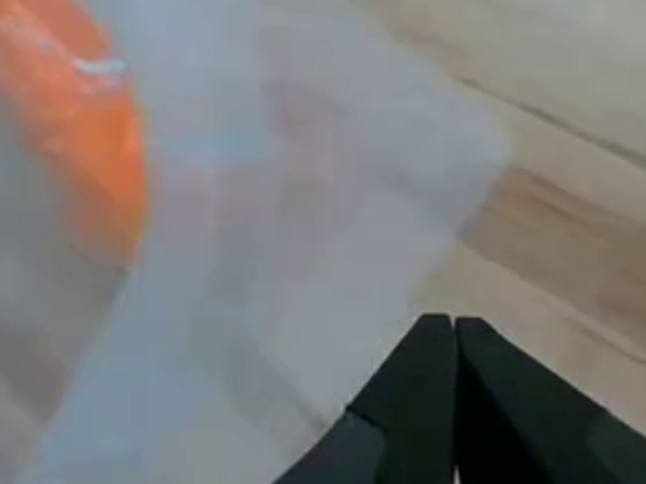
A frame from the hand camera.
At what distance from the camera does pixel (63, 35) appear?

12.4 in.

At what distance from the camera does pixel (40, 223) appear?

13.4 in.

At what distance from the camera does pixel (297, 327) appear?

10.4 in.

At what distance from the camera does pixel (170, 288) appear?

11.7 in.

